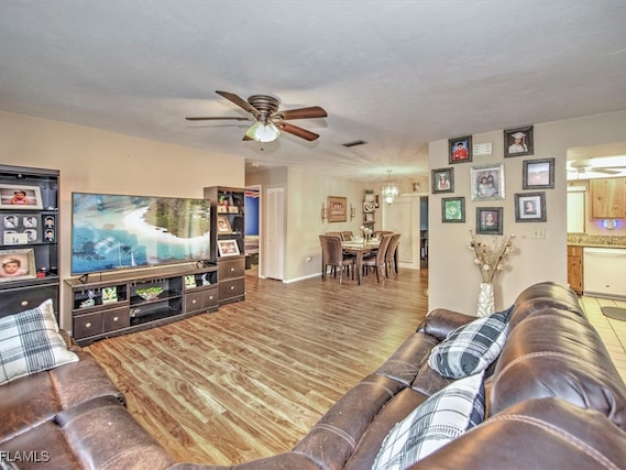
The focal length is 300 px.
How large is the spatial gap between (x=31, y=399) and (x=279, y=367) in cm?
166

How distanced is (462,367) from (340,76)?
6.77 ft

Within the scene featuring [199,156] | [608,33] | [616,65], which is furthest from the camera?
[199,156]

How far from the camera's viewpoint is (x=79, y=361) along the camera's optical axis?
179cm

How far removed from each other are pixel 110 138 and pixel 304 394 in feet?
12.1

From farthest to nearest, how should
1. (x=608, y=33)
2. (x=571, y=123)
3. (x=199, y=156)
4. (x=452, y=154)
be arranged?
(x=199, y=156), (x=452, y=154), (x=571, y=123), (x=608, y=33)

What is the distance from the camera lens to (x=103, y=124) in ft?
11.3

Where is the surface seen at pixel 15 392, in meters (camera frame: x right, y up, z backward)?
(-1.45, -0.77, -1.52)

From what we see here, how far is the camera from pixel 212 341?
327 centimetres

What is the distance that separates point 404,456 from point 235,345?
261 cm

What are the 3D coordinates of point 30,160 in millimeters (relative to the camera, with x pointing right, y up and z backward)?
(-2937, 779, -3239)

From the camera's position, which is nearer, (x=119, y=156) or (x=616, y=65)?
(x=616, y=65)

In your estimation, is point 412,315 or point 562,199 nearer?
point 562,199

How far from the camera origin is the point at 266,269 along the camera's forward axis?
6.80 metres

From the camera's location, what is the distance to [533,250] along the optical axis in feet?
10.8

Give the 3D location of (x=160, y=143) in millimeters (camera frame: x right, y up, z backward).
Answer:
(-2081, 1250, -4174)

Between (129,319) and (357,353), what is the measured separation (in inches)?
105

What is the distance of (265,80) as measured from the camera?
2302 mm

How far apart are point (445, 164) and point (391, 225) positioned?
15.1 ft

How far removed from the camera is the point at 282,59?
78.8 inches

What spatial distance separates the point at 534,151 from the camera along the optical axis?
3.24m

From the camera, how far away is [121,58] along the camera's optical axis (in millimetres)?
2044
